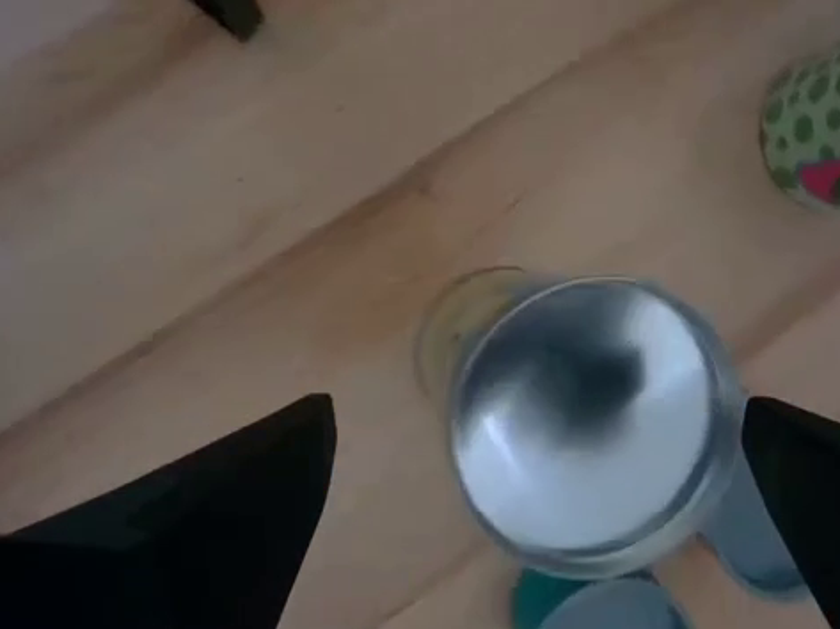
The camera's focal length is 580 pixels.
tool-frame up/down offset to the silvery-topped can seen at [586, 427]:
down: 1.0 cm
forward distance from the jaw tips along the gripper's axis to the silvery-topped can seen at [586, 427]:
1.6 cm
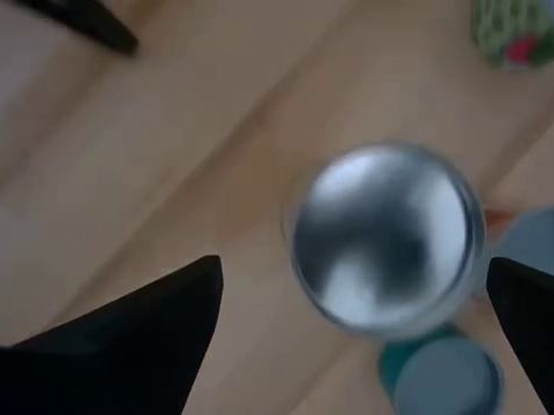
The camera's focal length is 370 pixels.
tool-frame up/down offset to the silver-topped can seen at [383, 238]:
up: 0.3 cm
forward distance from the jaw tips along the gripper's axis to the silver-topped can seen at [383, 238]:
2.0 cm
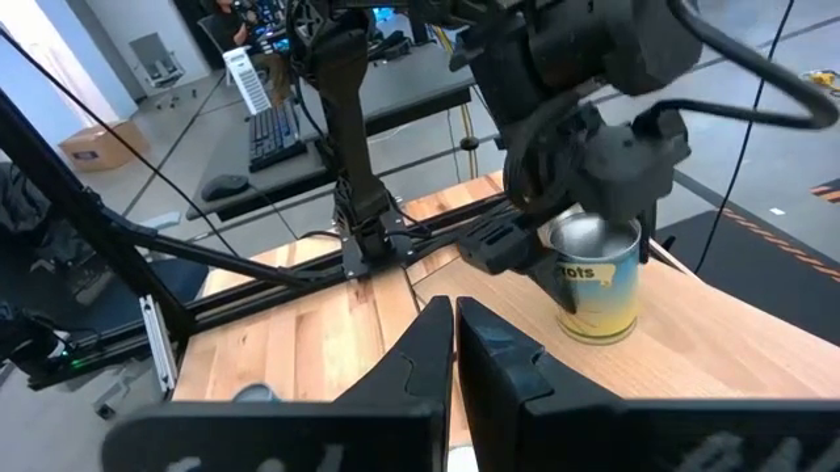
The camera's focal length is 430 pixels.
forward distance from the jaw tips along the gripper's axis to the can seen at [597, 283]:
19.2 cm
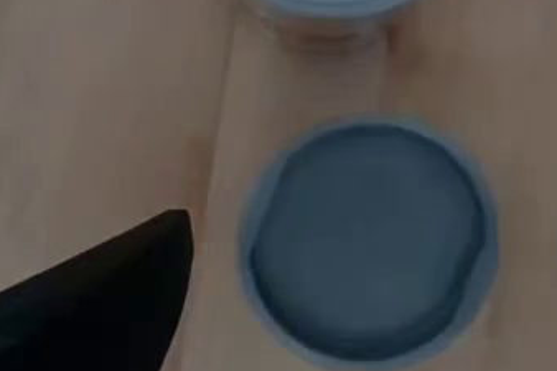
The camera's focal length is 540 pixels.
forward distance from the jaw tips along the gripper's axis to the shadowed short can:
3.1 cm
